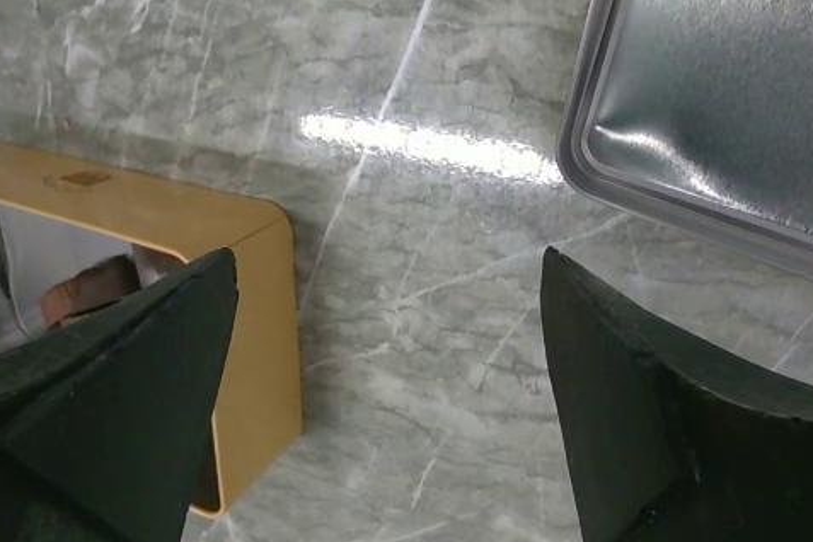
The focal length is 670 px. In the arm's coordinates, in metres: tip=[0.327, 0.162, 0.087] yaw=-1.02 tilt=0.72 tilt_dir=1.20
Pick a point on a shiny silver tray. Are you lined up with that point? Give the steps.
Shiny silver tray: pixel (754, 109)
Where the gripper would land if lowered straight down: (504, 176)
Error right in the image ≈ 0.068 m
Error up in the image ≈ 0.029 m
Image right, in the arm's axes = (cos(yaw), sin(yaw)) = (cos(-1.02), sin(-1.02)) = (0.523, -0.852)
Image up, in the arm's axes = (-sin(yaw), cos(yaw)) = (0.852, 0.523)
Move = error right · image right + error up · image up = 0.068 · (0.523, -0.852) + 0.029 · (0.852, 0.523) = (0.060, -0.043) m
New position = tip + move = (0.327, 0.162) + (0.060, -0.043) = (0.387, 0.119) m
Distance to move = √(0.060² + (-0.043)²) = 0.074 m
Lined up (within 0.02 m)? 0.074 ≥ 0.02, so no
